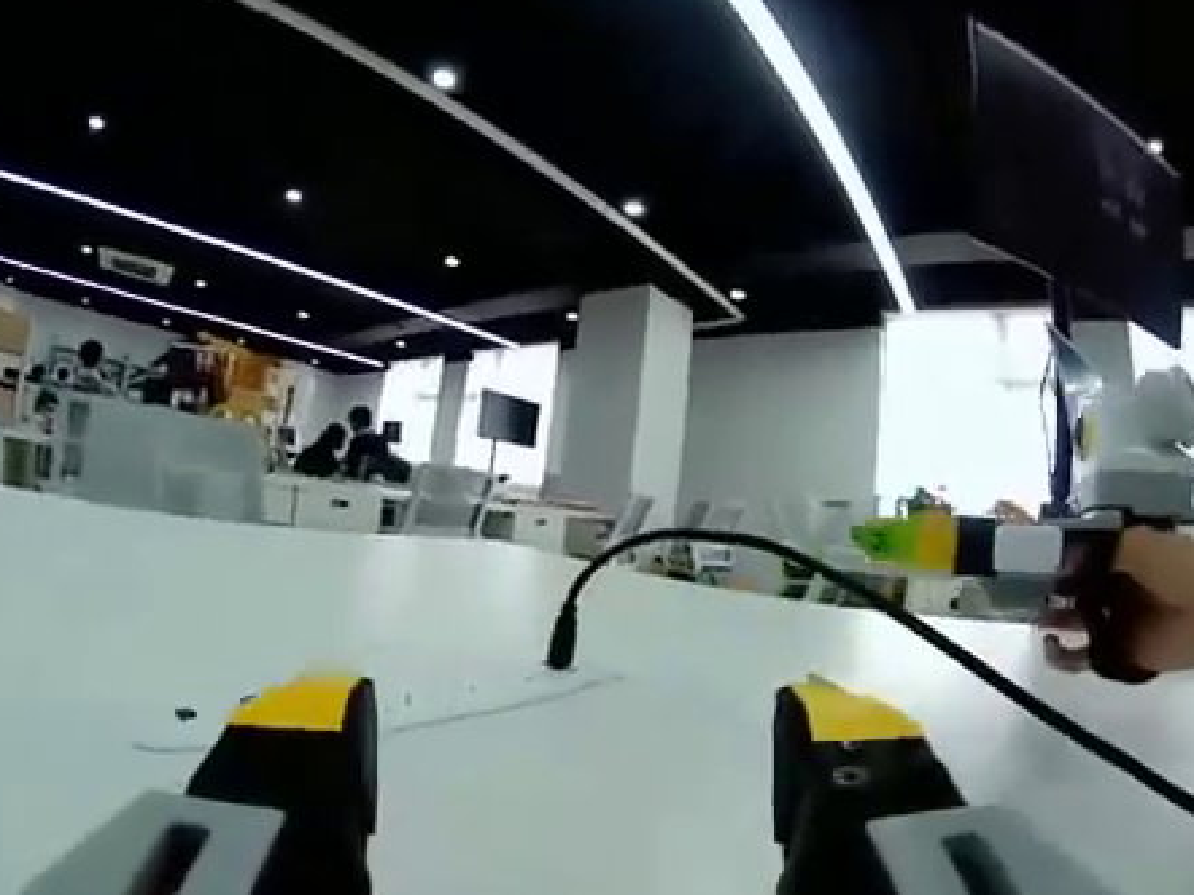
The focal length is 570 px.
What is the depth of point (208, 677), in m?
0.22
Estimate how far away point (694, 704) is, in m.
0.30
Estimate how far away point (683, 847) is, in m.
0.15
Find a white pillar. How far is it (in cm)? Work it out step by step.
Location: (623, 421)
Edges: (574, 393), (686, 405)
Apparent span = √((686 − 574)² + (405 − 393)²) = 113 px
True span ≈ 96.0 cm
Depth = focal length × true span / apparent span = 570 × 96.0 / 113 = 484.2 cm
